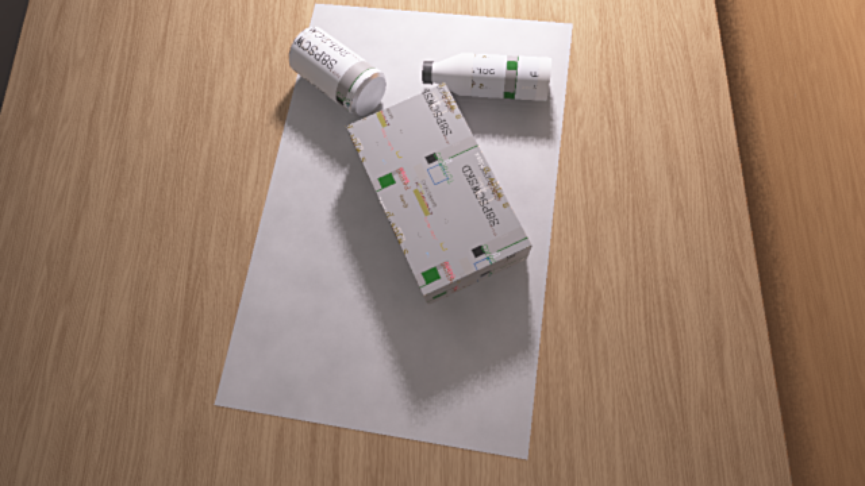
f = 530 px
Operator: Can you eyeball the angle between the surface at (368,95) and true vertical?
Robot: 1 degree
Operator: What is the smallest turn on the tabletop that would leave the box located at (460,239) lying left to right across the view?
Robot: 65 degrees
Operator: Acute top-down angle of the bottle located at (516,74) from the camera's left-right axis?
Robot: 7 degrees
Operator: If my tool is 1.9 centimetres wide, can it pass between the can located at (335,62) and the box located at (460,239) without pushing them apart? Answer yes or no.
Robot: yes
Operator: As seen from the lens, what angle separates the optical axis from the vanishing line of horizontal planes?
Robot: 74 degrees
